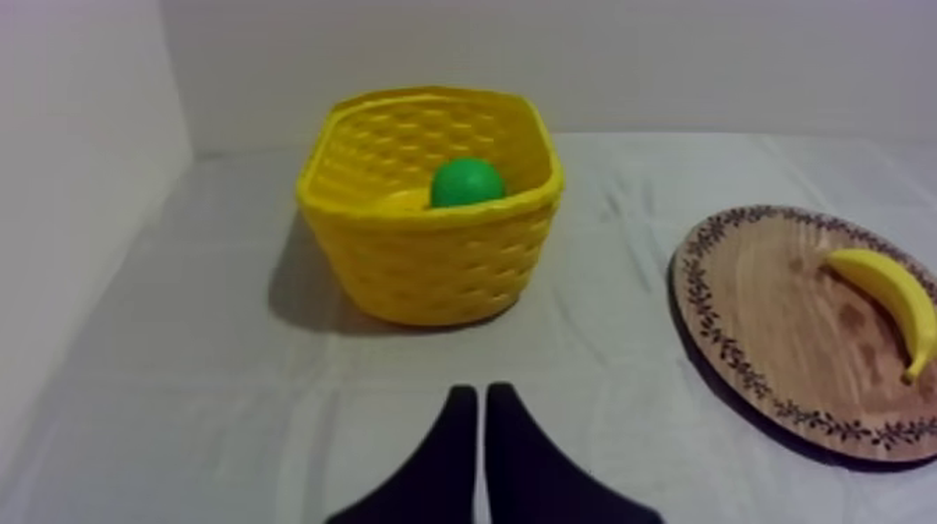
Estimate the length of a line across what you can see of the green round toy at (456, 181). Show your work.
Physical span ≈ 6.5 cm
Endpoints: (431, 184), (501, 178)
Span in the image = √((501 − 431)² + (184 − 178)²) = 70 px
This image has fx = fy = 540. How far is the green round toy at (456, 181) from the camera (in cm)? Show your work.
Depth = focal length × physical span ÷ span in the image = 540 × 6.5 ÷ 70 = 50.1 cm
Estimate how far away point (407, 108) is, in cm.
51.4
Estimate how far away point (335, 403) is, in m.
0.363
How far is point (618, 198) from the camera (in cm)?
55.7
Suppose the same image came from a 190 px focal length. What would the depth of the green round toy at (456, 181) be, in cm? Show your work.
Depth = focal length × physical span ÷ span in the image = 190 × 6.5 ÷ 70 = 17.6 cm
